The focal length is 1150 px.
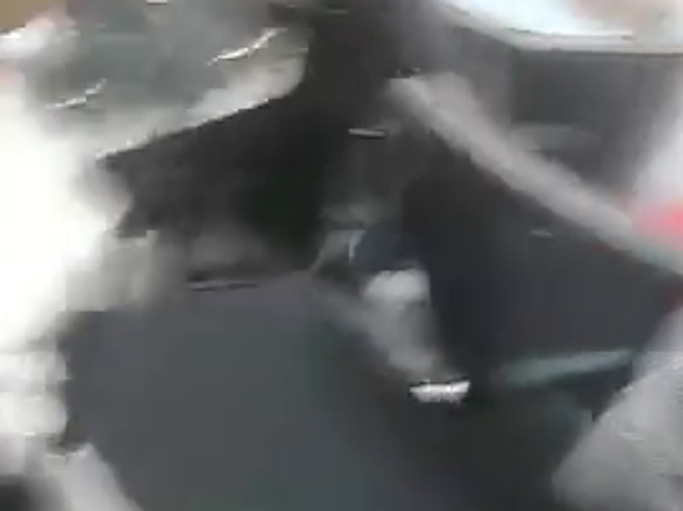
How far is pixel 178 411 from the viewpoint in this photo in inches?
26.53

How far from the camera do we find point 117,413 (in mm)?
662

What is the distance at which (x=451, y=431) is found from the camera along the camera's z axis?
2.278ft

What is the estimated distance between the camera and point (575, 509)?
0.635 m

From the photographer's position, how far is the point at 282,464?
0.640 metres

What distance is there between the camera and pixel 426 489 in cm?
63.6

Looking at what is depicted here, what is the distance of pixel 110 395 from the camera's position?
0.676 m
